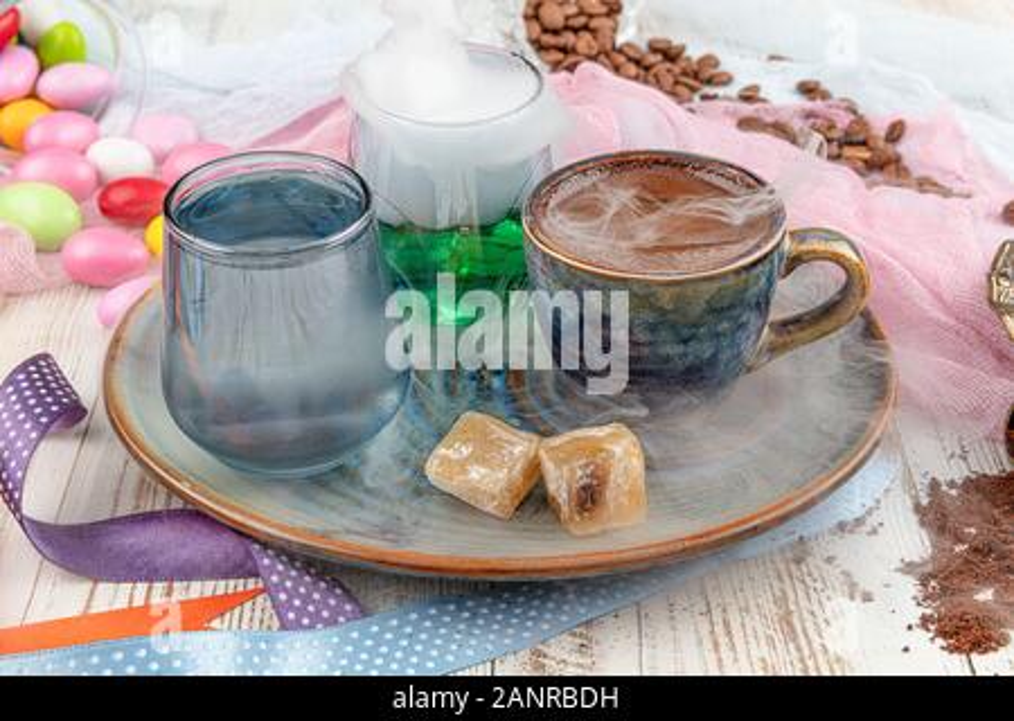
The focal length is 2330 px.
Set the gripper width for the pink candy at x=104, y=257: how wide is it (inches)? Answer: 0.7 in
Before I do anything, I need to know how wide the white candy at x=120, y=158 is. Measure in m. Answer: Maybe 0.014 m.
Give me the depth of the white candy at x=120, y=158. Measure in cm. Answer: About 79.0 cm from the camera.
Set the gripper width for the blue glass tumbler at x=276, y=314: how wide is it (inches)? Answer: Approximately 2.1 in.
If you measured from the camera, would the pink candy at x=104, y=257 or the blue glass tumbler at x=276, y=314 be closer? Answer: The nearer one is the blue glass tumbler.
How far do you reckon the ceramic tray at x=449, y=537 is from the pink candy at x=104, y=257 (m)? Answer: My estimate is 0.211 m.
